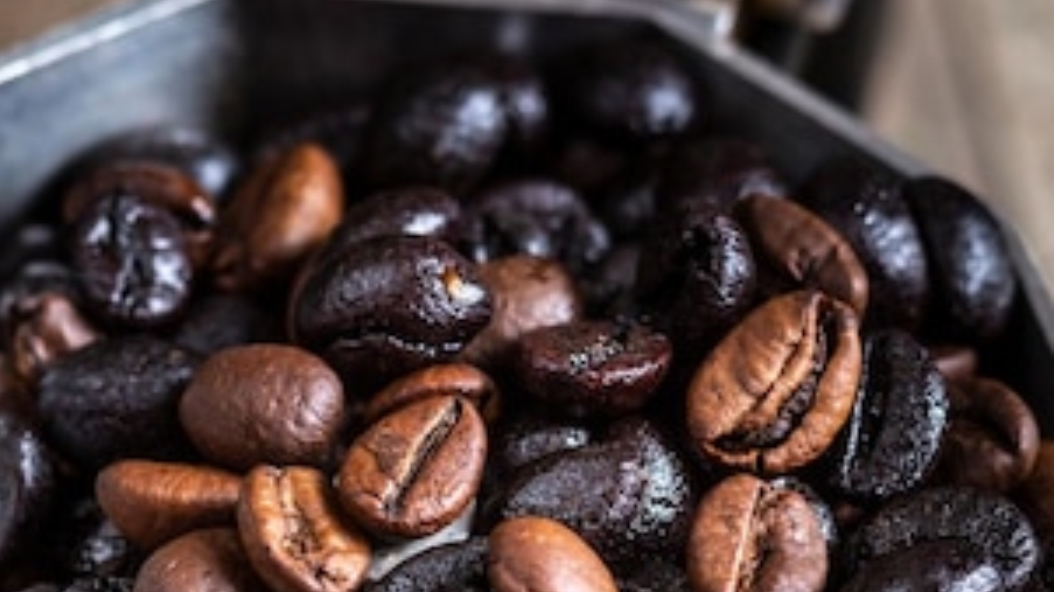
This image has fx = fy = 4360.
Work out how far the spot at pixel x=523, y=148 is from the light brown coffee bean at x=775, y=387. -> 3.4 centimetres
Give me the range from the camera to the spot at pixel x=649, y=36. -> 28.2 centimetres
How far away does the light brown coffee bean at x=775, y=387 sit from the point where this was shot? -> 25.2 centimetres
Distance of the spot at pixel x=569, y=68 from the lens? -> 28.3 centimetres
For this image, determine the depth of the spot at pixel x=411, y=520. -> 24.7 centimetres
Compute the depth of the spot at pixel x=523, y=148 in camera coordinates. -> 27.8 centimetres
I'm wondering how far the spot at pixel x=649, y=36 is from the spot at pixel x=411, y=520. -> 5.1 centimetres
